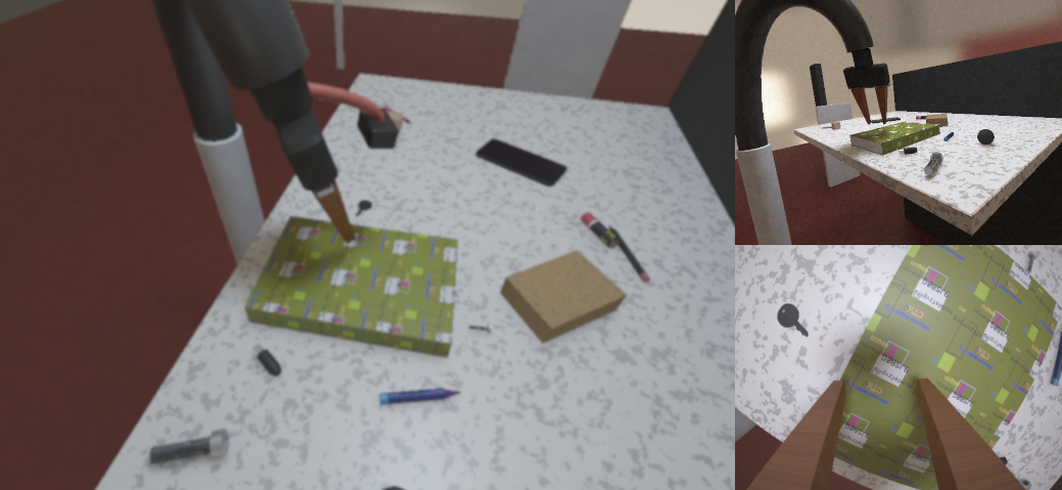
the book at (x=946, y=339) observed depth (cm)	15.1
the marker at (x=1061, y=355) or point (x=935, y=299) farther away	marker at (x=1061, y=355)
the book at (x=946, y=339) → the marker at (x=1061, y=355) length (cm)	17.3
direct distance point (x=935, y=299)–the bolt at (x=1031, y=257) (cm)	14.9
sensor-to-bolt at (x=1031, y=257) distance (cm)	16.4
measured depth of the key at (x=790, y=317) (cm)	16.5
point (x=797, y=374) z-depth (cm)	17.9
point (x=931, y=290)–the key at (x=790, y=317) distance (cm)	13.4
